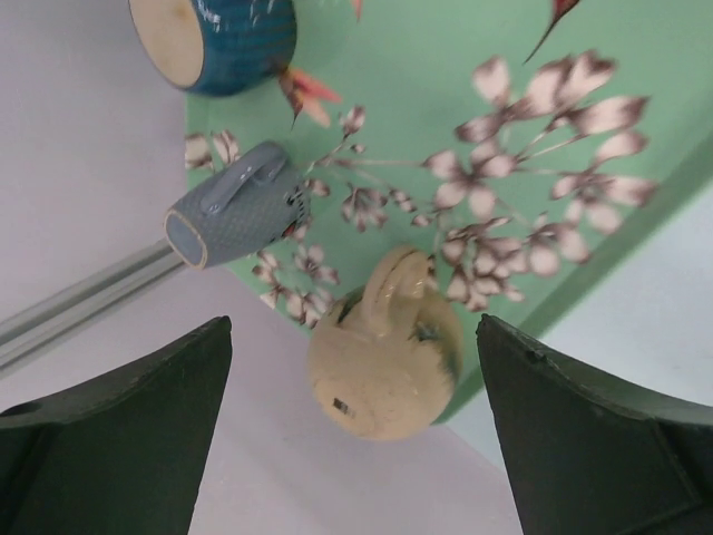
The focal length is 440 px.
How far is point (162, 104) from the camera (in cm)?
35.7
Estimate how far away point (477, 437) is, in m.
0.365
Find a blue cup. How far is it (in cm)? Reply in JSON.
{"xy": [214, 47], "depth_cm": 22.4}
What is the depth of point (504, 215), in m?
0.241
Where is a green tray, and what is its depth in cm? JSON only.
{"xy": [404, 61], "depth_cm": 22.9}
